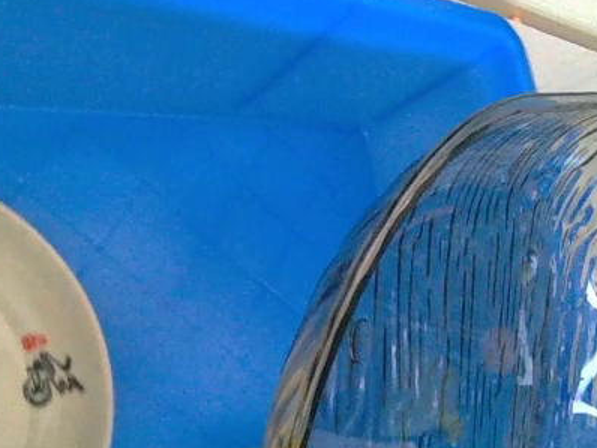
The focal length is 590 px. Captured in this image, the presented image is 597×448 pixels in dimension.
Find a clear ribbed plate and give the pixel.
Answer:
(492, 358)

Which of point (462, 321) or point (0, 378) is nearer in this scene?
point (462, 321)

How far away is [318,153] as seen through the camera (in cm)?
31.1

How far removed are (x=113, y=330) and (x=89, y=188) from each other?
56 millimetres

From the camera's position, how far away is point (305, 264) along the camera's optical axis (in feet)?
0.937

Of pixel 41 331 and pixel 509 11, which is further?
pixel 509 11

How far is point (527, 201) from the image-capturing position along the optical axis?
0.152m

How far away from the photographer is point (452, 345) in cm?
15.2

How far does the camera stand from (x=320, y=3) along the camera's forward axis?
0.682ft

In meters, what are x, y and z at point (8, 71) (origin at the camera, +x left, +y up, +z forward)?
(0.096, 0.051, 0.194)

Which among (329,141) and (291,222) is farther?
(329,141)

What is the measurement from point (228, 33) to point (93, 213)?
0.278ft

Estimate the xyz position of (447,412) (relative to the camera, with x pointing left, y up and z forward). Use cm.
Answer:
(-3.9, -4.9, 15.2)

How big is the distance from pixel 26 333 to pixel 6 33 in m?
0.095

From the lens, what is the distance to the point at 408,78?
0.935 ft

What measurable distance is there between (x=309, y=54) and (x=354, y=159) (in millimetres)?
98

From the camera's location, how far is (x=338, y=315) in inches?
2.88

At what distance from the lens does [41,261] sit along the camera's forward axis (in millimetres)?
192
